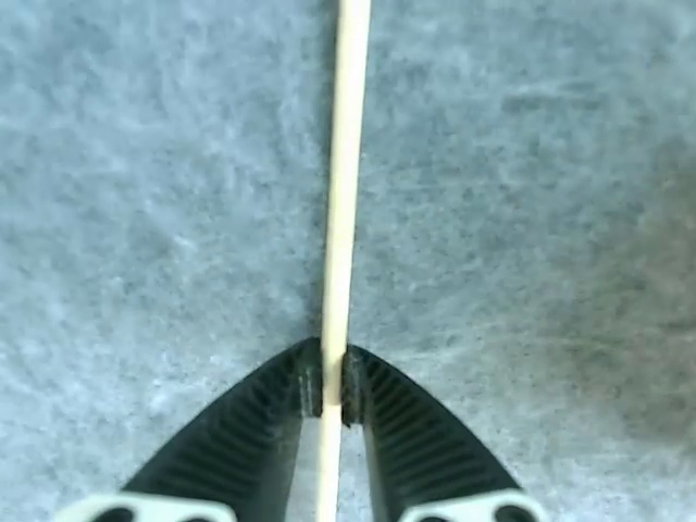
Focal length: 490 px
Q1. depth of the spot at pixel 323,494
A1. Approximately 13.3 cm

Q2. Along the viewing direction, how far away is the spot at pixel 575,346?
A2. Approximately 12.6 cm

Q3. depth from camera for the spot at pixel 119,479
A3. Approximately 13.6 cm

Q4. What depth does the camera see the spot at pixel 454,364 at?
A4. Approximately 12.7 cm

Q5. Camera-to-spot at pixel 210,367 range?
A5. Approximately 12.4 cm

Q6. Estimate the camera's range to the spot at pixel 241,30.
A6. Approximately 9.8 cm

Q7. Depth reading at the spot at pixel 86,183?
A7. Approximately 10.7 cm

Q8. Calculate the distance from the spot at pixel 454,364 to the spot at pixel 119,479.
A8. Approximately 9.7 cm

